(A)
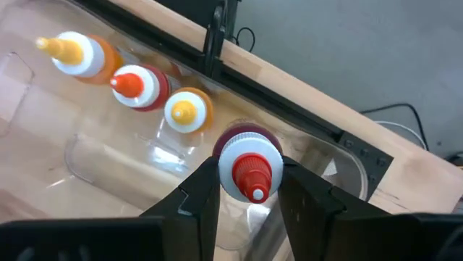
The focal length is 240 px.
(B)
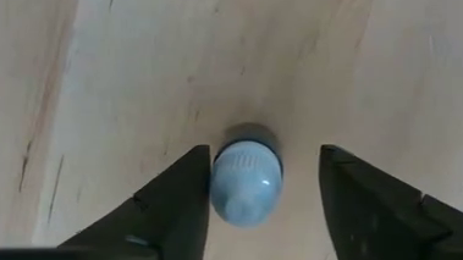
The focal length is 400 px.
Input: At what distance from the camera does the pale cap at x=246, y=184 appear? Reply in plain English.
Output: Measured from the camera, the pale cap at x=246, y=184 is 89 millimeters away.
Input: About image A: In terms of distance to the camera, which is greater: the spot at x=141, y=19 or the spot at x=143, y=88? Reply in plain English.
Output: Of the spot at x=141, y=19 and the spot at x=143, y=88, the camera is farther from the spot at x=141, y=19.
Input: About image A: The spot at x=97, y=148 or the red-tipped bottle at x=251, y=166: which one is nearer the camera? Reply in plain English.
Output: Between the red-tipped bottle at x=251, y=166 and the spot at x=97, y=148, the nearer to the camera turns out to be the red-tipped bottle at x=251, y=166.
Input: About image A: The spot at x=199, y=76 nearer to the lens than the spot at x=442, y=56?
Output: Yes.
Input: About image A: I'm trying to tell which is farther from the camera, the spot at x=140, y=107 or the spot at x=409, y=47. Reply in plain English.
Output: Of the spot at x=140, y=107 and the spot at x=409, y=47, the one with the larger depth is the spot at x=409, y=47.
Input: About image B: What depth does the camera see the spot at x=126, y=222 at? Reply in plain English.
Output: From the lens, the spot at x=126, y=222 is about 66 millimeters away.
